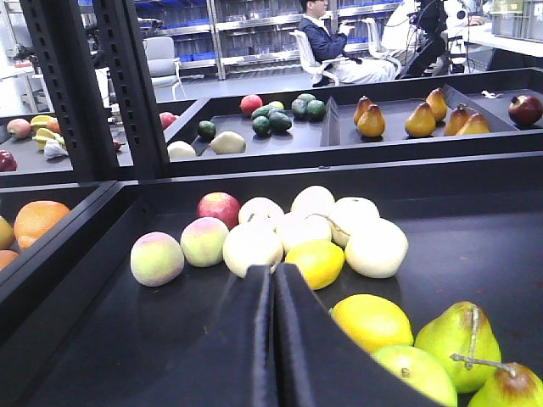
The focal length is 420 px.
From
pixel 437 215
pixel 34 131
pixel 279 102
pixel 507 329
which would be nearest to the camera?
pixel 507 329

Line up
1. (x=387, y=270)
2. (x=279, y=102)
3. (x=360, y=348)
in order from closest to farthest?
(x=360, y=348), (x=387, y=270), (x=279, y=102)

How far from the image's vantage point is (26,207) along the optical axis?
0.73 meters

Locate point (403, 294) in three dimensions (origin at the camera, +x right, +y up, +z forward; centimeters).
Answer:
(17.1, -13.3, 54.0)

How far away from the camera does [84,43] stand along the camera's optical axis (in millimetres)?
822

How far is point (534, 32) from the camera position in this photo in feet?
6.69

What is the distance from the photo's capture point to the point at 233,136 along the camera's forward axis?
1062 millimetres

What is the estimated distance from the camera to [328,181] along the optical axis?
31.11 inches

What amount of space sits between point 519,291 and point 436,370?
247 millimetres

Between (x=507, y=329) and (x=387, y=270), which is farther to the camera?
(x=387, y=270)

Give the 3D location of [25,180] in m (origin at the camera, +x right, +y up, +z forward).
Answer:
(-0.560, 0.026, 0.972)

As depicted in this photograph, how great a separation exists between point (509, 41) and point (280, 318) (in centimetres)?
252.1

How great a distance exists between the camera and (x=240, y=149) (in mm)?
1070

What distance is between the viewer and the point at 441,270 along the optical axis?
22.77 inches

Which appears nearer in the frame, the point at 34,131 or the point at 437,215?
the point at 437,215

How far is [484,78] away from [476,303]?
118.6 cm

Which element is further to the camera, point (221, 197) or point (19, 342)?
point (221, 197)

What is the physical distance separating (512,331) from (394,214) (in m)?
0.31

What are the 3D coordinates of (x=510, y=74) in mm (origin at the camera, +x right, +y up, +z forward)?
(821, 401, 1442)

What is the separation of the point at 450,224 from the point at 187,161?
537 millimetres

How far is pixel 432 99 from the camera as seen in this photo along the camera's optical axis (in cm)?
117.3

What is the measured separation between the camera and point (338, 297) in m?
0.55

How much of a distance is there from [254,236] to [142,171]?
369 mm
